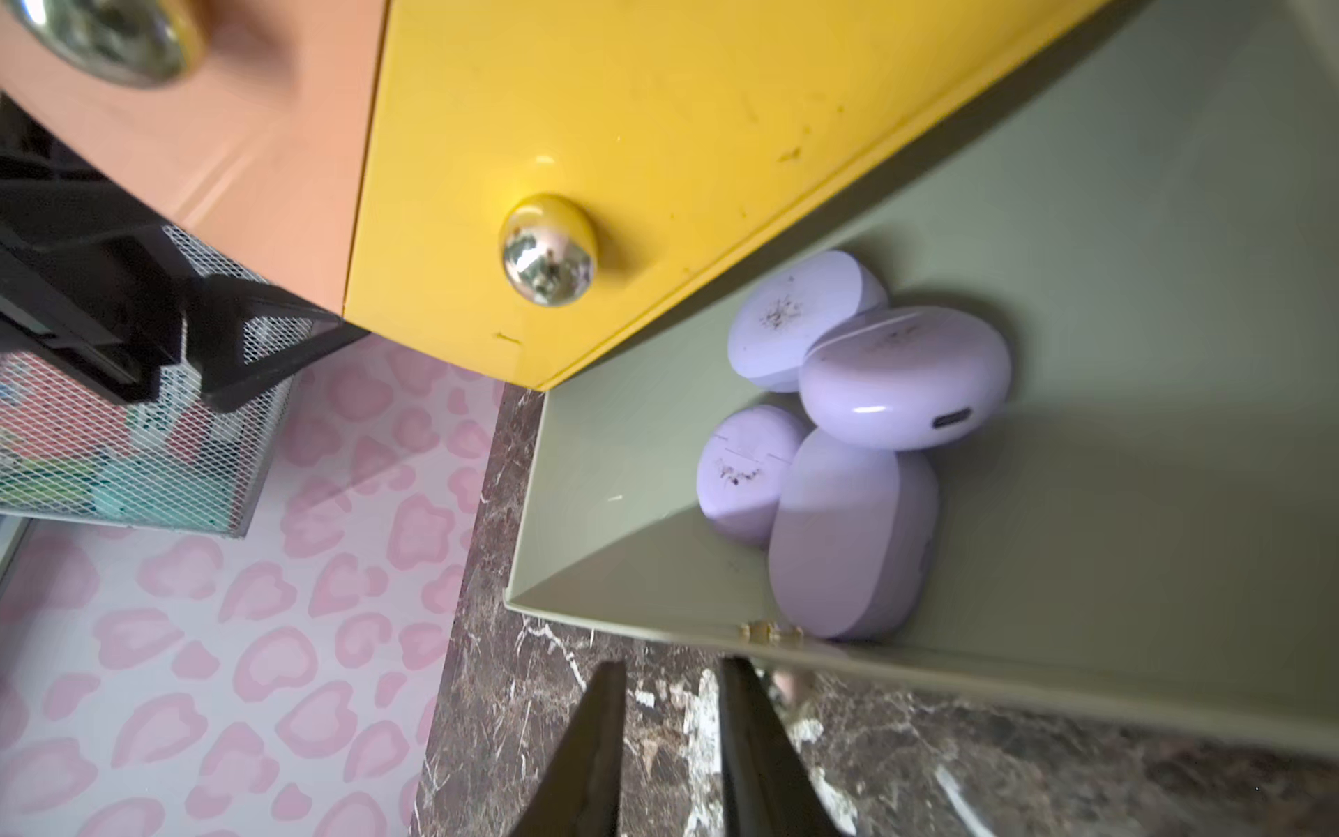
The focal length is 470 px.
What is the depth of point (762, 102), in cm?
7.9
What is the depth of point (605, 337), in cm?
16.3
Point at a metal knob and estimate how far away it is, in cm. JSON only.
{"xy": [551, 254], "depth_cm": 9.8}
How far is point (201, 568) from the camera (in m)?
0.497
